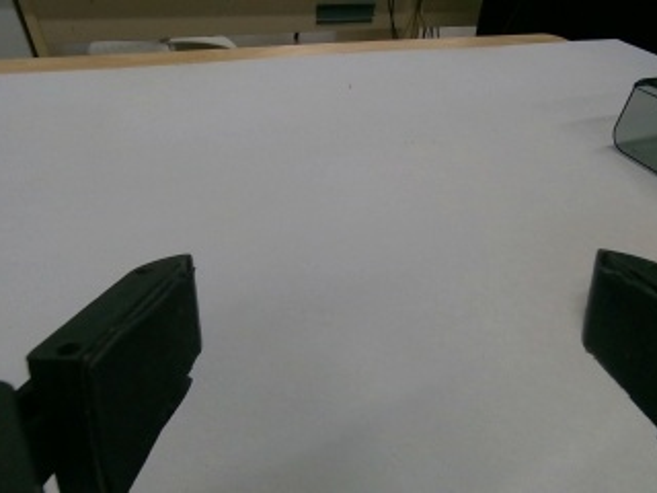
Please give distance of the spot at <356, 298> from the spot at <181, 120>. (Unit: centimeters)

19.1 cm

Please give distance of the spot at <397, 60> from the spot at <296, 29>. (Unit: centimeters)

114.3 cm

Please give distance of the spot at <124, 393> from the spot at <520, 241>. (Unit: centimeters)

21.1 cm

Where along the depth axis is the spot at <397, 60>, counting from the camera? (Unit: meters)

0.429 m

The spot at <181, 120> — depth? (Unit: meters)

0.303 m

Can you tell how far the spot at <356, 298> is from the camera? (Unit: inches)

7.5 in

